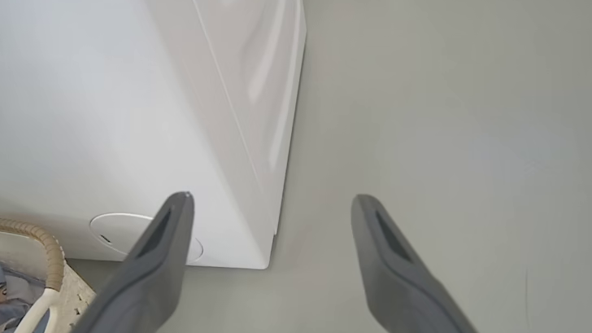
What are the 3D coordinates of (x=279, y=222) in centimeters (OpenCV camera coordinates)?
(-1.9, 6.2, 45.1)

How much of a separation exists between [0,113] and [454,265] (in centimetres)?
39.1

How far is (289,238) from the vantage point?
438 mm

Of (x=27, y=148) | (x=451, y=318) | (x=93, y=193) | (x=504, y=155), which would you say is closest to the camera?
(x=451, y=318)

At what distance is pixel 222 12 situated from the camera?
266 millimetres

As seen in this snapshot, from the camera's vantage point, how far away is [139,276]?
2.98 inches

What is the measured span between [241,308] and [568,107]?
0.434 meters

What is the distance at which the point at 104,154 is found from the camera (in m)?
0.263

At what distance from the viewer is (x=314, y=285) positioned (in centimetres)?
40.4

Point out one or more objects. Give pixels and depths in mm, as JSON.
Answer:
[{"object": "washer", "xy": [106, 51], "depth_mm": 191}]

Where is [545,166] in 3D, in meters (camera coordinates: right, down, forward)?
(0.262, -0.001, 0.447)

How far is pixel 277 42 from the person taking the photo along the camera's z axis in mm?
433

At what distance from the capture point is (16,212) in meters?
0.349

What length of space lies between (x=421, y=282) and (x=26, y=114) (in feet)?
0.833

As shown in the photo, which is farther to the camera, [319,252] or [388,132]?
[388,132]

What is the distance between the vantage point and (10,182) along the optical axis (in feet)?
1.012

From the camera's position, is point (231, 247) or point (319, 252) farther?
point (319, 252)

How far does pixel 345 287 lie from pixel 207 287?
13.8 cm
